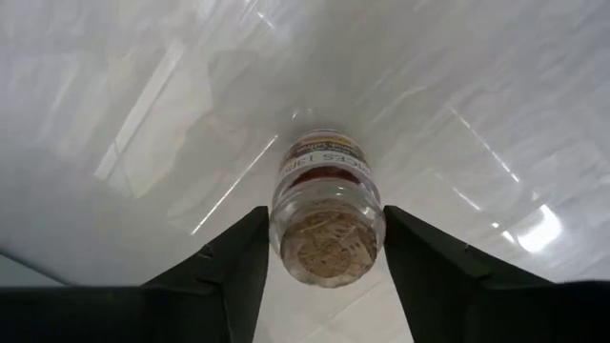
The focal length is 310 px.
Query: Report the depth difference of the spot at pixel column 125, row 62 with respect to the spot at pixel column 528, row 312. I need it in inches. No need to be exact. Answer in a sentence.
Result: The spot at pixel column 125, row 62 is farther by 3 inches.
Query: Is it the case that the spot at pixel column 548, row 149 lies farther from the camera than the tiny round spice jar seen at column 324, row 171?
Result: Yes.
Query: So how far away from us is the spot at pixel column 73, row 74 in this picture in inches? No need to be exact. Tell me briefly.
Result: Close to 5 inches.
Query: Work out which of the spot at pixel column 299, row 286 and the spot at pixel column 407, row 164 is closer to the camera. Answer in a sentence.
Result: It's the spot at pixel column 407, row 164.
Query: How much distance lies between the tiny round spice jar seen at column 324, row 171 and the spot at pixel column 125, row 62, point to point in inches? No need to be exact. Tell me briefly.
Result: Roughly 4 inches in a straight line.
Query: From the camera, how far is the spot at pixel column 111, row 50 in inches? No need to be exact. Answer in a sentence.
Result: It's about 5 inches away.
